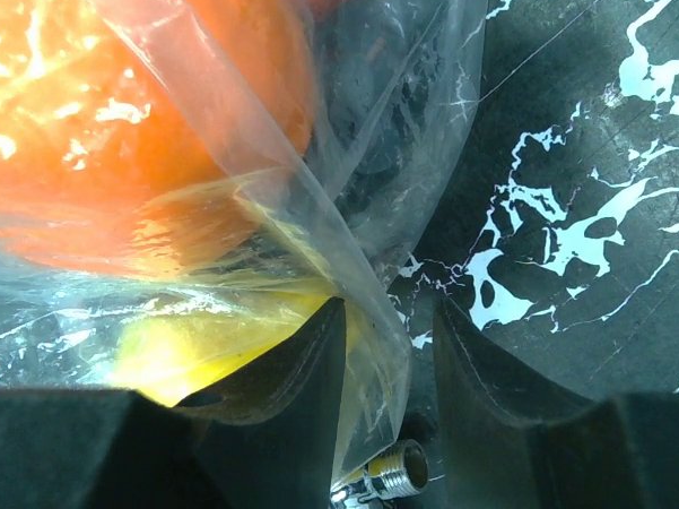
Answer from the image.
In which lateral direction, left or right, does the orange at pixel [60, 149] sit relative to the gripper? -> Left.
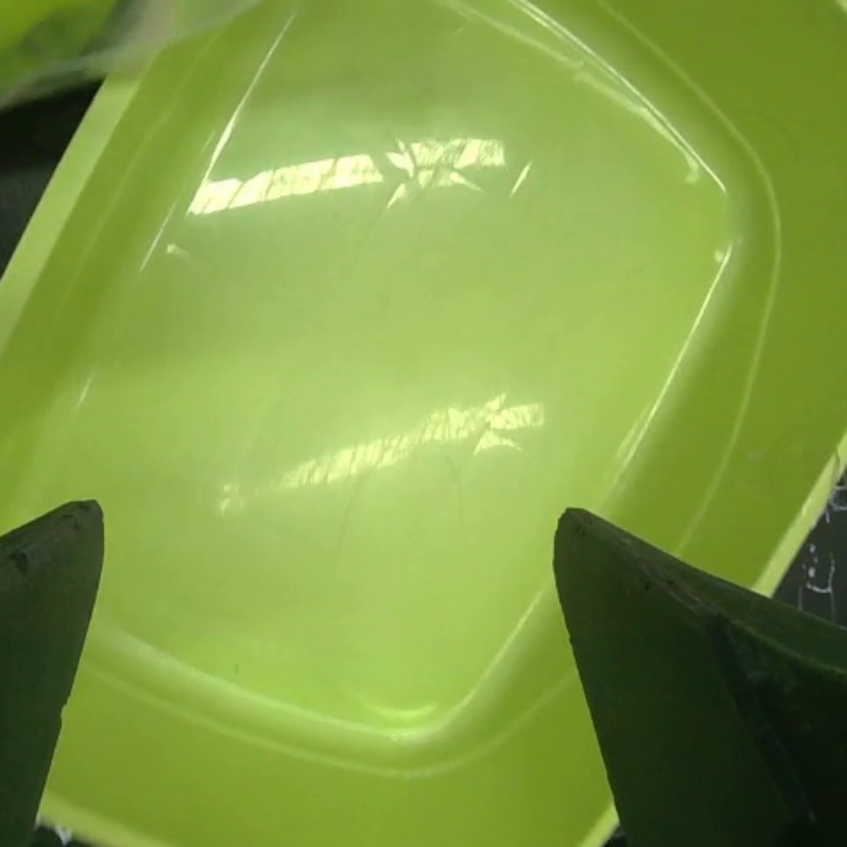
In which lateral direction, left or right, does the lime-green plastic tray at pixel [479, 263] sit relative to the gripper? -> Right.
